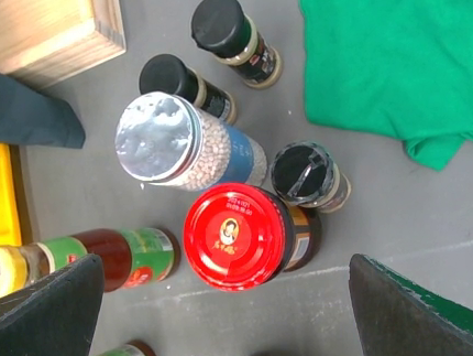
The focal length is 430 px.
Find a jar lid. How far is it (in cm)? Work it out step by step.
Pixel: (234, 225)
Edge pixels: (234, 183), (234, 290)
Apparent span = 290 - 183 = 107 px
True span ≈ 6.4 cm
Distance = focal length * true span / apparent span = 430 * 6.4 / 107 = 25.7 cm
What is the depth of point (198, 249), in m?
0.270
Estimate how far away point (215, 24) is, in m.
0.305
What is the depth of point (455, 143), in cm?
33.4
